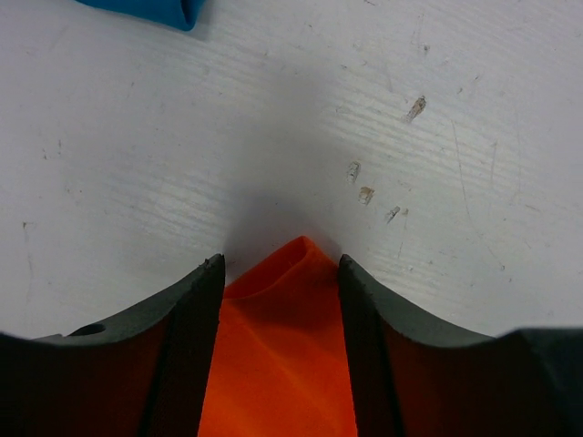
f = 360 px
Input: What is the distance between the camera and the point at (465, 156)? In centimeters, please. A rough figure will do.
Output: Roughly 14 cm.
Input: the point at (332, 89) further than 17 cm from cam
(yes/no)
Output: No.
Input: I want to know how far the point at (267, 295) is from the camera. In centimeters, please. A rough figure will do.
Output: Roughly 15 cm.
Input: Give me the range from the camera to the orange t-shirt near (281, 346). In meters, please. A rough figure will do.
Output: Roughly 0.16 m.
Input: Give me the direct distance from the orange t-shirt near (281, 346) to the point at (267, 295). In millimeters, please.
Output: Roughly 27 mm.
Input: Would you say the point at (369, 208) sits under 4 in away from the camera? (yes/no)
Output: No.
